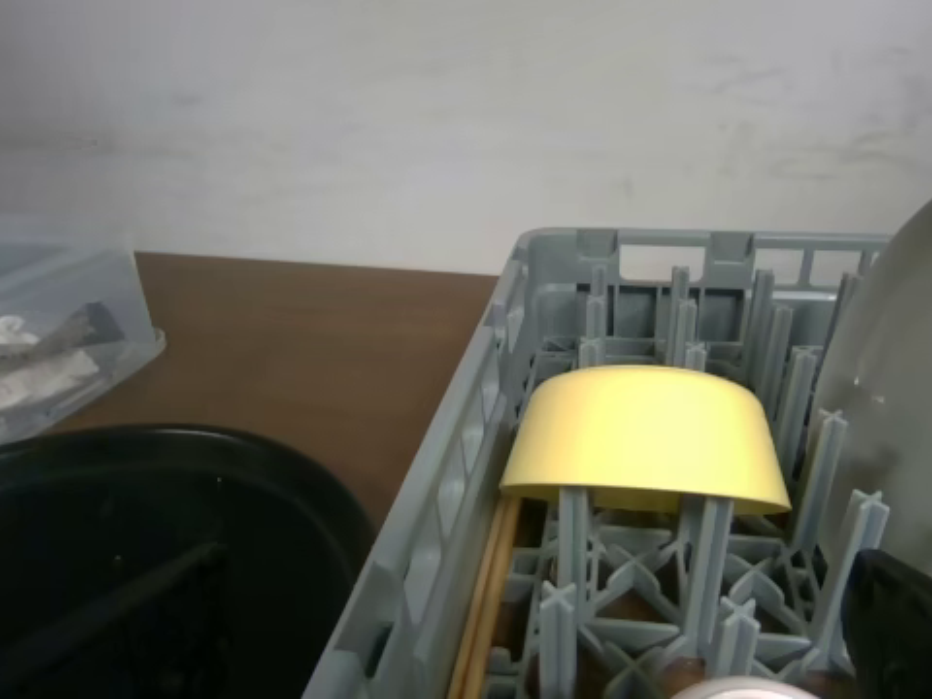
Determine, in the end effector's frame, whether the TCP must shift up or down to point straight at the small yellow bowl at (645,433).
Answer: It's down.
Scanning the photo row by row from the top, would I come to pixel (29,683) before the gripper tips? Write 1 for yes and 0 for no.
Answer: 0.
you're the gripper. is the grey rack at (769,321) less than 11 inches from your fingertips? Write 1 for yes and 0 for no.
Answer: 0
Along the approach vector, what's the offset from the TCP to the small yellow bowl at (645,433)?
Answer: I'd say 12.2 centimeters.
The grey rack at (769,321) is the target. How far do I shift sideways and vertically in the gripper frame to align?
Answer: Shift 16.4 centimeters to the right and 9.9 centimeters down.
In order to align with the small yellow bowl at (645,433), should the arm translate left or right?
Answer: That's right.
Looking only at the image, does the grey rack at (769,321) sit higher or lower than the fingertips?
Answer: In the image, the grey rack at (769,321) appears higher than the fingertips.
